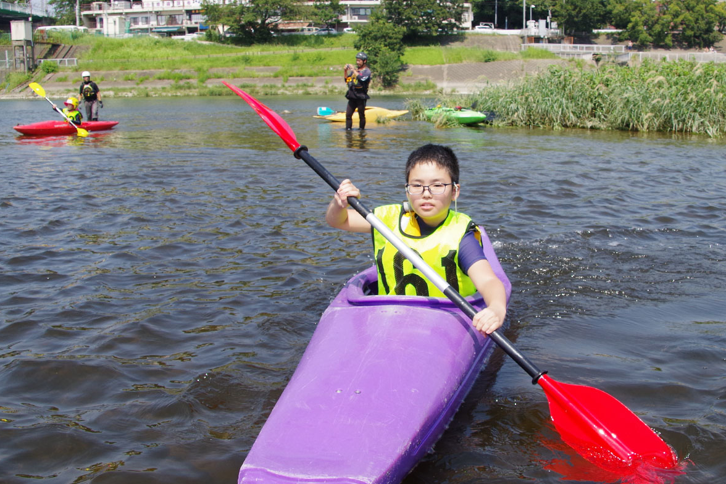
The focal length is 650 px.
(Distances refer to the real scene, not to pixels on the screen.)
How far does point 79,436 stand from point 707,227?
5631mm

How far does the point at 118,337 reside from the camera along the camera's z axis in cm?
375

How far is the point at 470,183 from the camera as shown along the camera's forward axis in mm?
8348

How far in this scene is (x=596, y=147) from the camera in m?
11.3

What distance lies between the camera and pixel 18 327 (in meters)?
3.86

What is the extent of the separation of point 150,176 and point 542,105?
29.8ft

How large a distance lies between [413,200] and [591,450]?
1379 mm

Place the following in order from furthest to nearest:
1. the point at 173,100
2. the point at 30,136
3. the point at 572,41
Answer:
the point at 572,41
the point at 173,100
the point at 30,136

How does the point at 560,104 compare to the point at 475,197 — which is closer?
the point at 475,197

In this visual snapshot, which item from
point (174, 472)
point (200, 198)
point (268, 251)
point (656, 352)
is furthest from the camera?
point (200, 198)

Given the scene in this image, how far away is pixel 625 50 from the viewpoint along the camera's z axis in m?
57.8

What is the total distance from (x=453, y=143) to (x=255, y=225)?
22.4ft

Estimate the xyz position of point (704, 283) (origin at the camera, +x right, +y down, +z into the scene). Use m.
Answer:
(2.47, 0.30, 4.69)

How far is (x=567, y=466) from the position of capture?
2.57 m

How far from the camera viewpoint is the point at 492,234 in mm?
5940

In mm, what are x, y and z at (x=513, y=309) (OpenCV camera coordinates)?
(1007, 451, 4325)

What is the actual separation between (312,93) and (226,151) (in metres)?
25.6

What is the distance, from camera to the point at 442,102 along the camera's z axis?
1689 centimetres

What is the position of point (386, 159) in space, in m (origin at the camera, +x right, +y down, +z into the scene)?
(0.38, -1.31, 10.29)

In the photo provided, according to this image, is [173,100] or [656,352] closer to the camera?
[656,352]

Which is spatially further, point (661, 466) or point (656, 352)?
point (656, 352)

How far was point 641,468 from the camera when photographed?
253 cm

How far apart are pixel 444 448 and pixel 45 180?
7.52 metres
